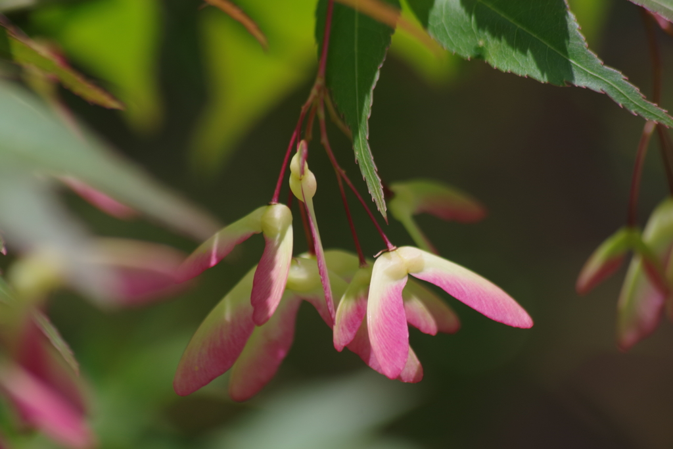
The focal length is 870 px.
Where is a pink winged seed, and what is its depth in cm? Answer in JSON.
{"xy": [467, 286], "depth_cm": 8.6}
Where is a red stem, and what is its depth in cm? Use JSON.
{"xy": [346, 177], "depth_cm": 9.1}
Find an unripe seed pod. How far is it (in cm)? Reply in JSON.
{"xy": [301, 179], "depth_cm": 8.5}
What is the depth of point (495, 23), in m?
0.087
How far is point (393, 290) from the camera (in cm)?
8.6
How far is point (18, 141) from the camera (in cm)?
6.0
